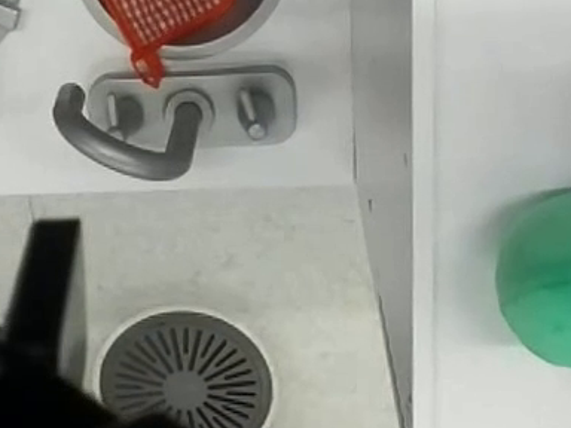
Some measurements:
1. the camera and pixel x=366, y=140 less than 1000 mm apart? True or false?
true
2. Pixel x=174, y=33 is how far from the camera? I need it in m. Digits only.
0.814
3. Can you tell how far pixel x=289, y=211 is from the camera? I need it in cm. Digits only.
136.6
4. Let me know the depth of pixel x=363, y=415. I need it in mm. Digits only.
1466
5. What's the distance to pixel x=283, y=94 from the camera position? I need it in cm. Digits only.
81.5
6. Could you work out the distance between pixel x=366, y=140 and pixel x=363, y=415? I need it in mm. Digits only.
812
